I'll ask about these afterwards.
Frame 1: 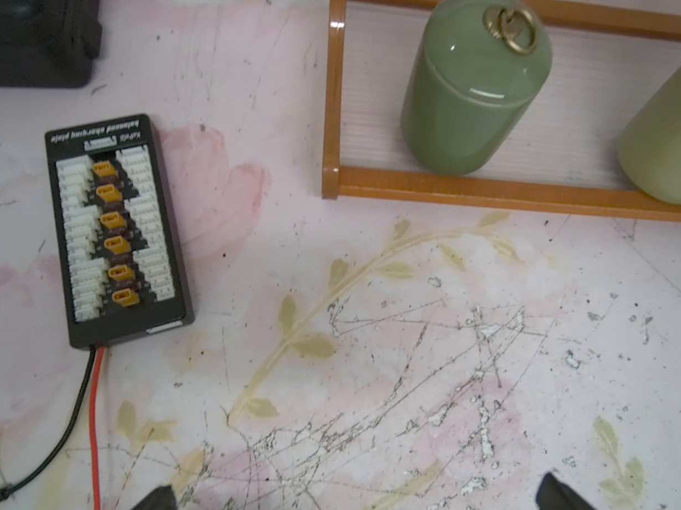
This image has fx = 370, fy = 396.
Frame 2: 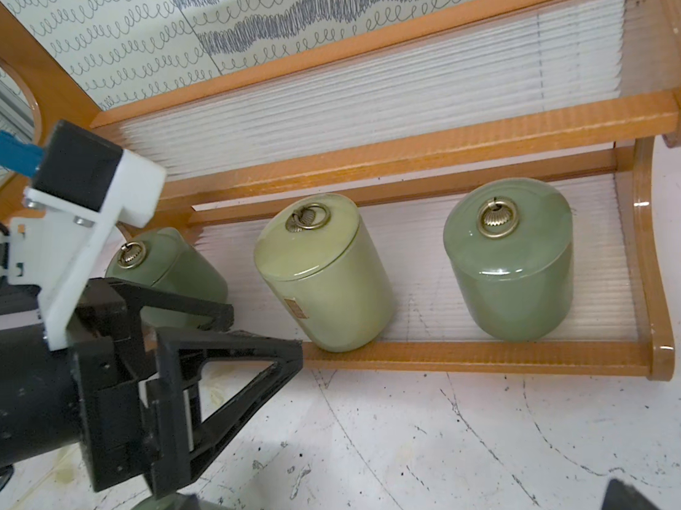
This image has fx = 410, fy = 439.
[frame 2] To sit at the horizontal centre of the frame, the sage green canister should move left.
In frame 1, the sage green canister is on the right.
